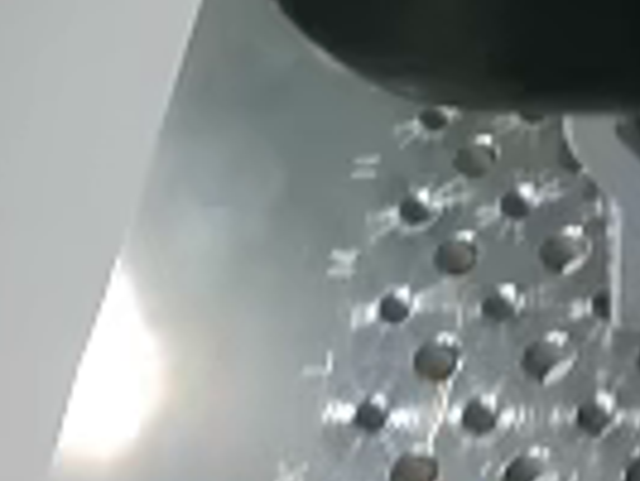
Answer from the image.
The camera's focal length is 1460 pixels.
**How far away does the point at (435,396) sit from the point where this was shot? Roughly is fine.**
10 inches.

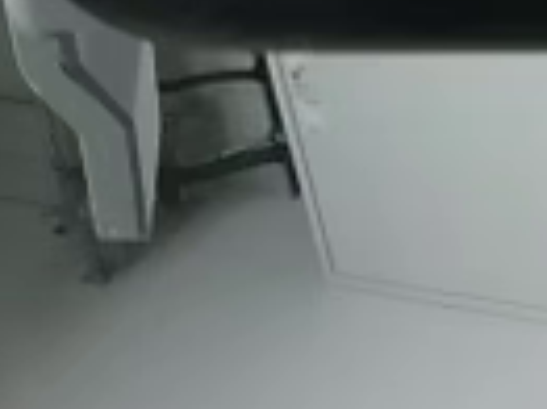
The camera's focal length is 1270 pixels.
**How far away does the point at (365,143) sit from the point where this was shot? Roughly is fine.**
70 inches.

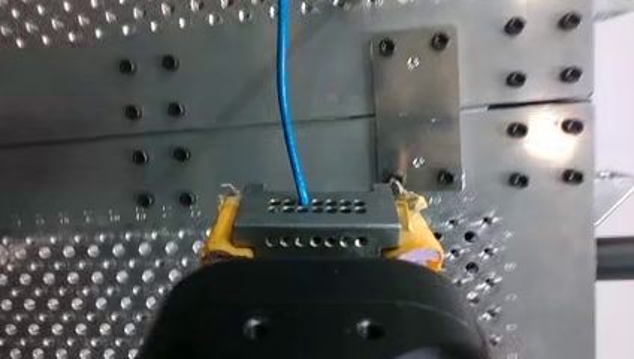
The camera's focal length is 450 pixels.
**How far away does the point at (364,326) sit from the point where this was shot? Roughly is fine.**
3 inches.

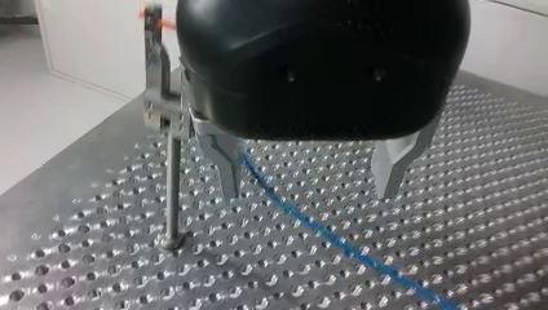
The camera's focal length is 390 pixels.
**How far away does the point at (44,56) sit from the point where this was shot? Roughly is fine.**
68 inches.

